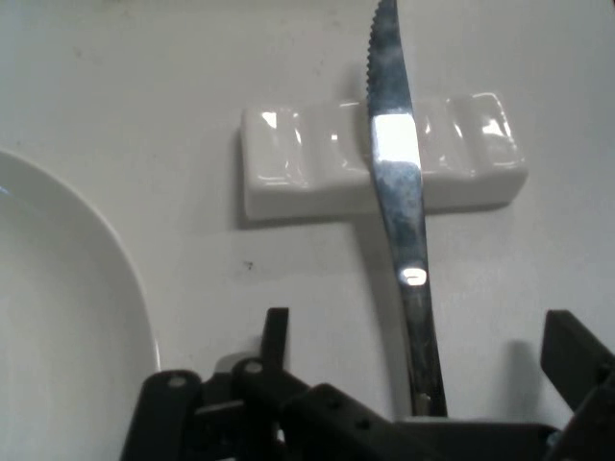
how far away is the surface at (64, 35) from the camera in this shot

25.2 cm

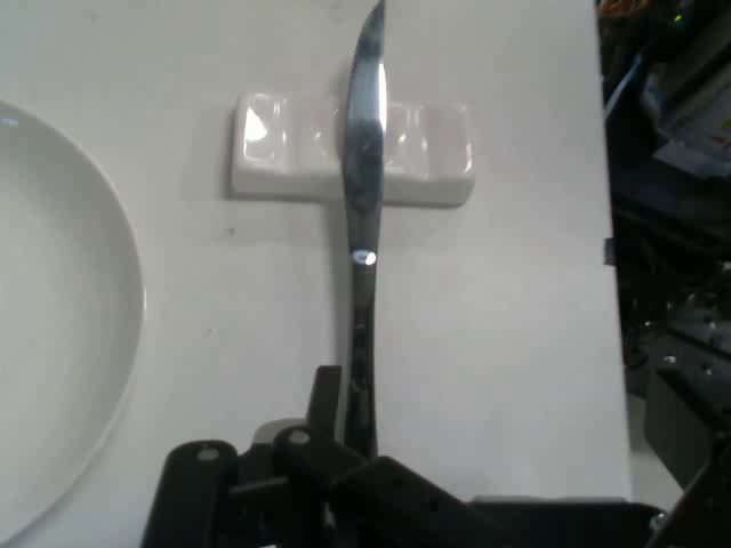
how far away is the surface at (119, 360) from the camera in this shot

26.6 cm

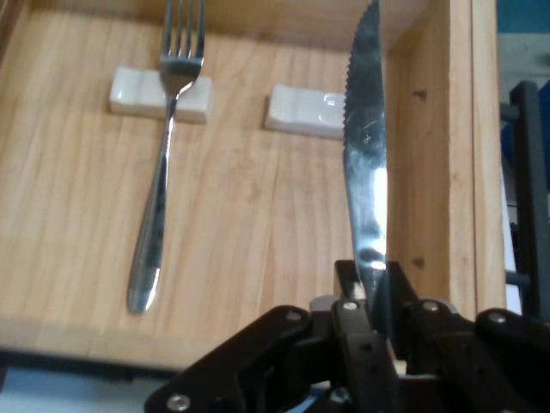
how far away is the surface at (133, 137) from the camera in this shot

40.3 cm

